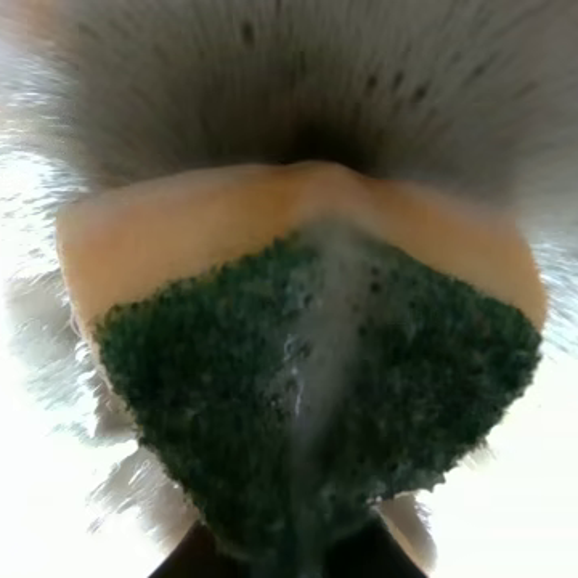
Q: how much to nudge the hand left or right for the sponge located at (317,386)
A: 0.5 cm right.
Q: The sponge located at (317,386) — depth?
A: 6.6 cm.
